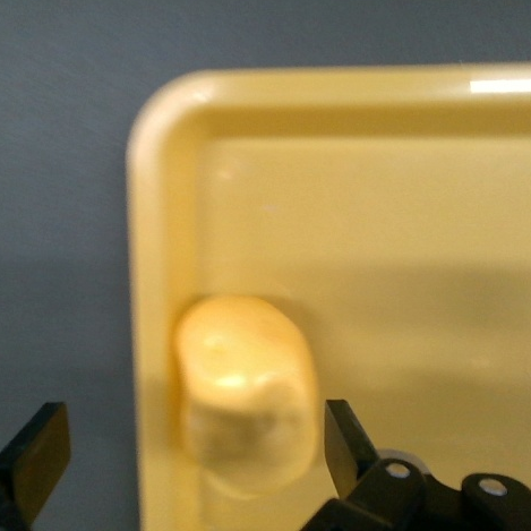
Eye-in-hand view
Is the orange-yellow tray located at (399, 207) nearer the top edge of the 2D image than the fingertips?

Yes.

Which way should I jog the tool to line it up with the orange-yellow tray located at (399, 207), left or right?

Right.

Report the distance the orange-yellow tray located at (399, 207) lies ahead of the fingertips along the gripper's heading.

54 mm.

